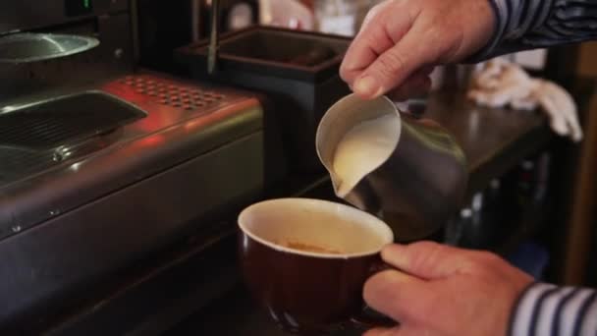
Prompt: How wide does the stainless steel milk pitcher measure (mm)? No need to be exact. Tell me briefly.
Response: About 77 mm, judging by the image.

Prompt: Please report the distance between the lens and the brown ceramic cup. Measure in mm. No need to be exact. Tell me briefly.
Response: Close to 674 mm.

